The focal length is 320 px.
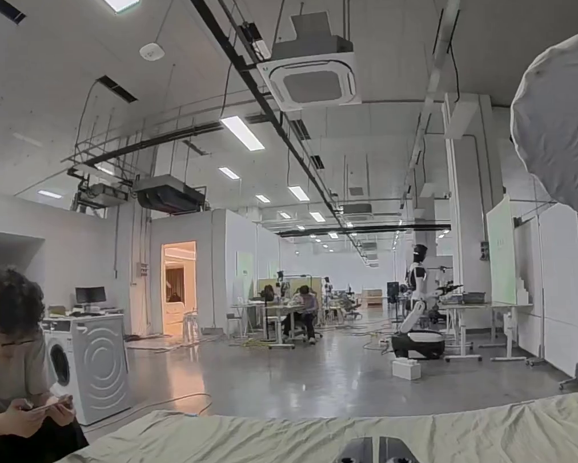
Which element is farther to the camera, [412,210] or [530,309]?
[412,210]

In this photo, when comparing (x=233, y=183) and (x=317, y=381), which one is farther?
(x=233, y=183)

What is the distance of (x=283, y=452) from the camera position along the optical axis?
0.827 metres

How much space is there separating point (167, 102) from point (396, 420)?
7.474 m

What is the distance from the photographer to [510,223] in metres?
3.510

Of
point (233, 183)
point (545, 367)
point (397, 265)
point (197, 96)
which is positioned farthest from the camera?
point (233, 183)

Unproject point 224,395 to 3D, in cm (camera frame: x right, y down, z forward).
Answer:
(-71.9, 158.8, 298.9)

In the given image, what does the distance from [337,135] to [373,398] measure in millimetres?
6845

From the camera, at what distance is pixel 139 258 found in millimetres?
7725

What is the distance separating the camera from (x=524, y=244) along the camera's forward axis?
11.287 ft

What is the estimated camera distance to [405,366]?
2968 mm

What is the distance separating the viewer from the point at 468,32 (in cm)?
428.6

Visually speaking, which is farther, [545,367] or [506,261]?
[506,261]

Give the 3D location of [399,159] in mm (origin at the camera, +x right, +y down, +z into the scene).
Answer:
(2935, -2064, 8573)

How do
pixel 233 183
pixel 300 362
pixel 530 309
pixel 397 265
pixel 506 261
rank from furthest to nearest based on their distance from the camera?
pixel 233 183 > pixel 397 265 > pixel 300 362 > pixel 506 261 > pixel 530 309

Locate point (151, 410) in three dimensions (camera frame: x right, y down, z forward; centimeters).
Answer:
(-133.5, 148.7, 251.1)

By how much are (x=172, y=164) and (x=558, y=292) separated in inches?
320.35

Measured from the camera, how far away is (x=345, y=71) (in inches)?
128.79

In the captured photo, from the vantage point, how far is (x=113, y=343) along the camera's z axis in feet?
8.148

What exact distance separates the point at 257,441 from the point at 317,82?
11.567 ft

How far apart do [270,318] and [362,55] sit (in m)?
5.248

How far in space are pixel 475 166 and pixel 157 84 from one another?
6.693m

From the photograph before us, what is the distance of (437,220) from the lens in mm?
7629
